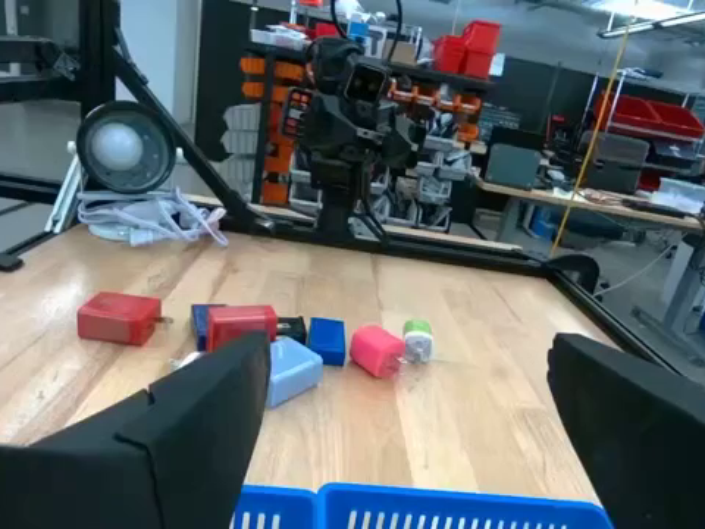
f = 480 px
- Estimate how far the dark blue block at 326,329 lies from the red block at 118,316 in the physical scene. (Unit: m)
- 0.186 meters
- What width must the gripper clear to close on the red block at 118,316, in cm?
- 4.4 centimeters
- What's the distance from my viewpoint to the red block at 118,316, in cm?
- 40.5 centimeters
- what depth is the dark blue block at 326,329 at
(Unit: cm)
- 46.4 centimeters
